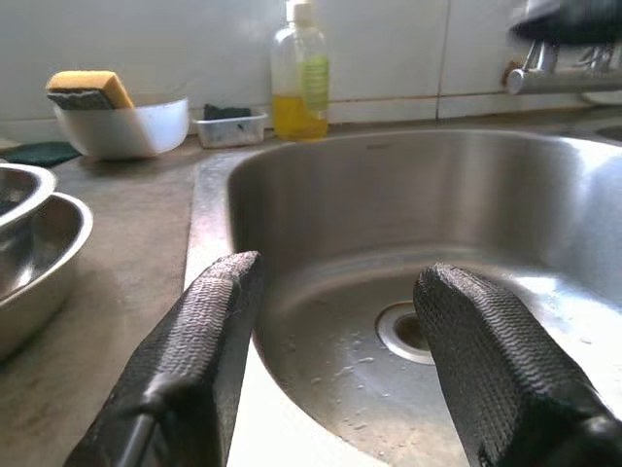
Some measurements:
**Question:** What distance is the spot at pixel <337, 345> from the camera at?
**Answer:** about 17.7 inches

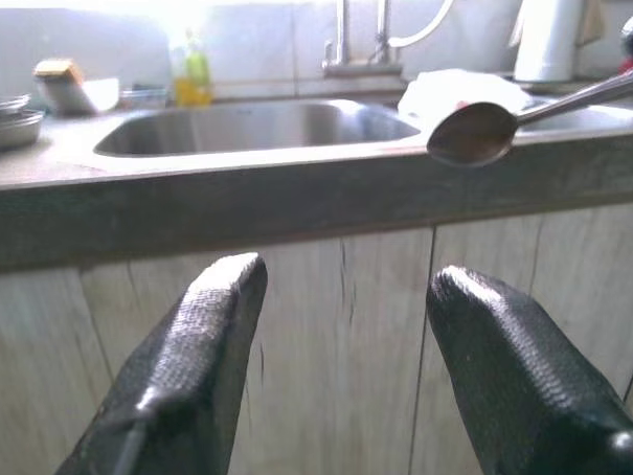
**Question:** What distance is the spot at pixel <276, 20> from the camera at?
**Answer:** about 33.8 inches

